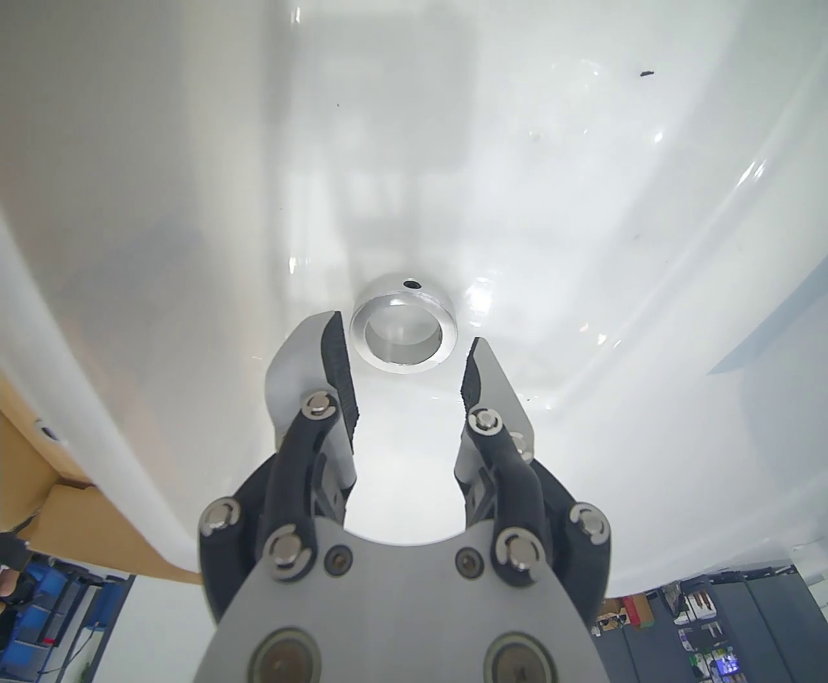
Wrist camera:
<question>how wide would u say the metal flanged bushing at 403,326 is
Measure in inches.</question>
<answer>1.9 inches</answer>
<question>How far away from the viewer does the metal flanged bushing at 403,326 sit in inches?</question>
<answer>6.1 inches</answer>
